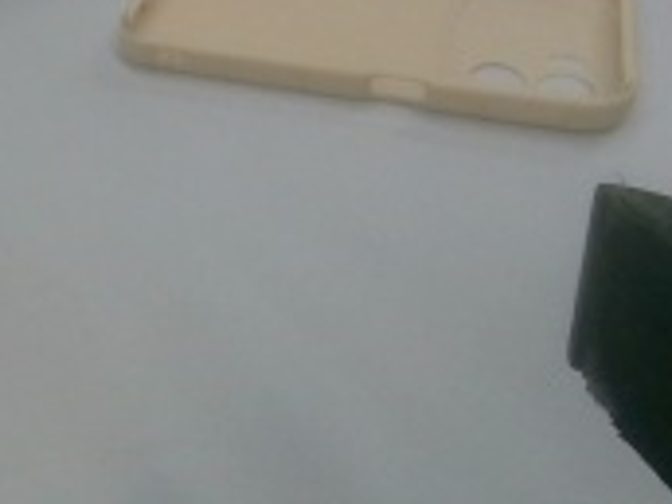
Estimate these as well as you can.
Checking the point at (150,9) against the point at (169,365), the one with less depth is the point at (169,365).
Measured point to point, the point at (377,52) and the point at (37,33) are 0.122 m apart.
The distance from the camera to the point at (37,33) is 0.290 m.
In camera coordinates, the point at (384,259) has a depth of 0.237 m.
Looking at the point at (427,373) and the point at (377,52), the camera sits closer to the point at (427,373).
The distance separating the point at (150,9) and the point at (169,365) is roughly 0.150 m.
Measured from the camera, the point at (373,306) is 0.227 m away.
